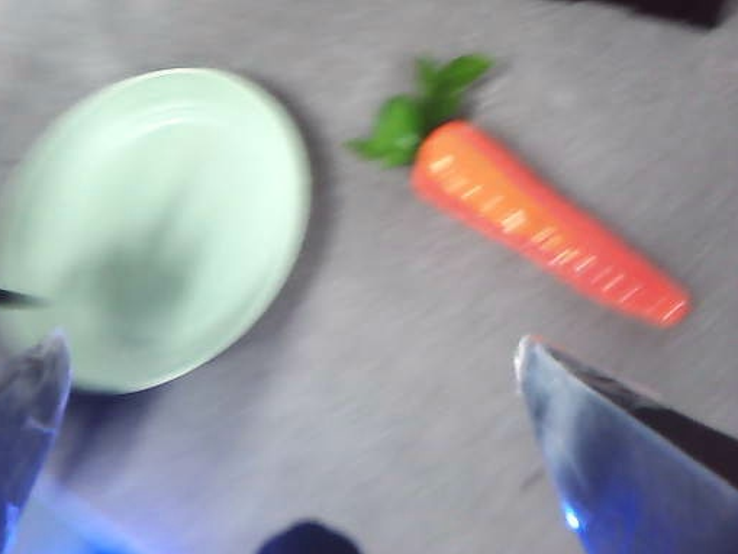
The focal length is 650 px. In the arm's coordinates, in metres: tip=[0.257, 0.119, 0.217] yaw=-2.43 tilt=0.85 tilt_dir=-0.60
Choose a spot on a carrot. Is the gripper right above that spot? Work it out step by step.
Carrot: pixel (541, 224)
Where the gripper would land: (413, 459)
Error right in the picture ≈ 0.070 m
Error up in the picture ≈ 0.101 m
Picture right, in the arm's axes = (cos(yaw), sin(yaw)) = (cos(-2.43), sin(-2.43)) = (-0.757, -0.653)
Picture up, in the arm's axes = (-sin(yaw), cos(yaw)) = (0.653, -0.757)
Move = error right × picture right + error up × picture up = 0.070 × (-0.757, -0.653) + 0.101 × (0.653, -0.757) = (0.013, -0.122) m
Target = tip + move = (0.257, 0.119) + (0.013, -0.122) = (0.270, -0.003) m
Distance to move = √(0.013² + (-0.122)²) = 0.123 m
Lined up (within 0.02 m)? 0.123 ≥ 0.02, so no
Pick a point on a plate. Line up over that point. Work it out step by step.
Plate: pixel (157, 224)
Where the gripper would land: (413, 459)
Error right in the picture ≈ -0.147 m
Error up in the picture ≈ 0.140 m
Picture right, in the arm's axes = (cos(yaw), sin(yaw)) = (cos(-2.43), sin(-2.43)) = (-0.757, -0.653)
Picture up, in the arm's axes = (-sin(yaw), cos(yaw)) = (0.653, -0.757)
Move = error right × picture right + error up × picture up = -0.147 × (-0.757, -0.653) + 0.140 × (0.653, -0.757) = (0.203, -0.010) m
Target = tip + move = (0.257, 0.119) + (0.203, -0.010) = (0.460, 0.109) m
Distance to move = √(0.203² + (-0.010)²) = 0.203 m
Lined up before moving (within 0.02 m)? 0.203 ≥ 0.02, so no
